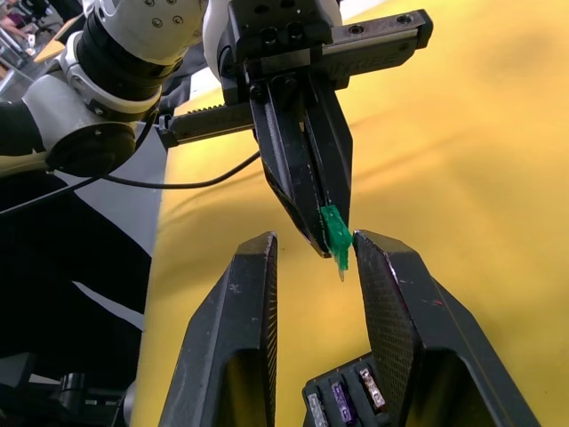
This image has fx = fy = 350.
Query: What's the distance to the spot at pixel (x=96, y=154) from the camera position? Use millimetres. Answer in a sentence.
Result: From where the picture was taken, the spot at pixel (x=96, y=154) is about 266 mm away.
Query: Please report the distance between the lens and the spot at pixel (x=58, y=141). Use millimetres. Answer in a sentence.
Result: The camera is separated from the spot at pixel (x=58, y=141) by 245 mm.
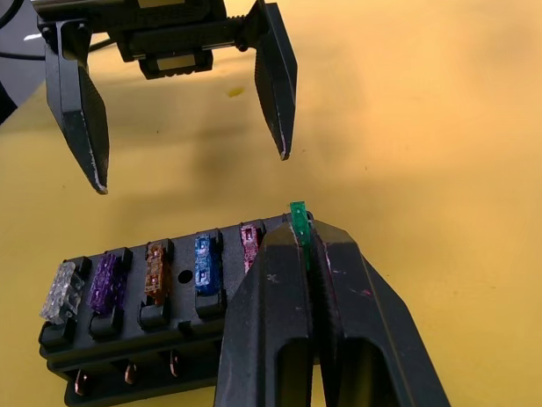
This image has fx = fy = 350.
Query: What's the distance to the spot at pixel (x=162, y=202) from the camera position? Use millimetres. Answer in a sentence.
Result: From where the picture was taken, the spot at pixel (x=162, y=202) is about 176 mm away.
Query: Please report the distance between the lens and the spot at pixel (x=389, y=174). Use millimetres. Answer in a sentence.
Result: The camera is separated from the spot at pixel (x=389, y=174) by 168 mm.
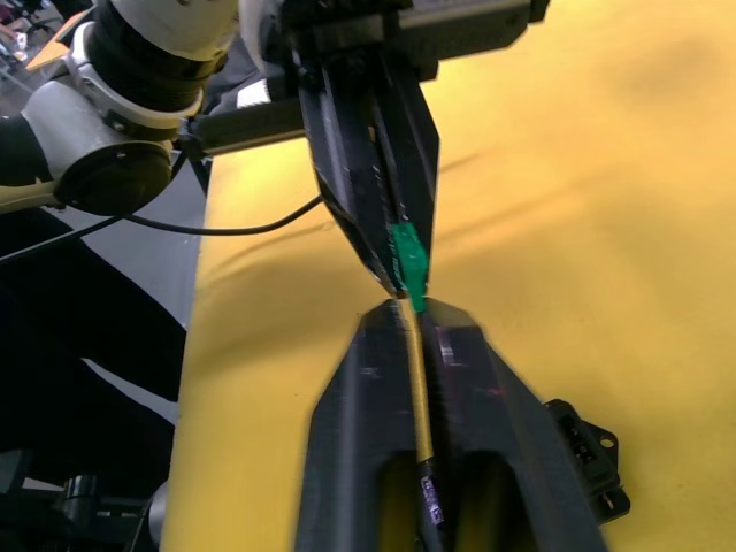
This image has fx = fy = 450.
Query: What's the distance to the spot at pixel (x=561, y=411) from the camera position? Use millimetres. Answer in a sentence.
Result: From where the picture was taken, the spot at pixel (x=561, y=411) is about 186 mm away.
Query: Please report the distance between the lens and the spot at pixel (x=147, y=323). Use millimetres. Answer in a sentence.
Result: The camera is separated from the spot at pixel (x=147, y=323) by 868 mm.
